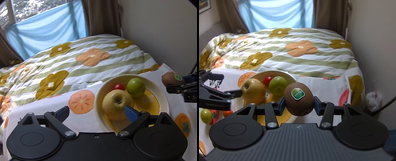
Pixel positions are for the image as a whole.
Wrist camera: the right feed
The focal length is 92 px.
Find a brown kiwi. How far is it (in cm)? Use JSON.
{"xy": [299, 98], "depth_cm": 11.8}
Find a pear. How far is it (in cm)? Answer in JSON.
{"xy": [253, 90], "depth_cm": 20.7}
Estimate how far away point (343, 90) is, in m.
0.243
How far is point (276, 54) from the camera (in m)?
0.720
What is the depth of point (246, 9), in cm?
111.2
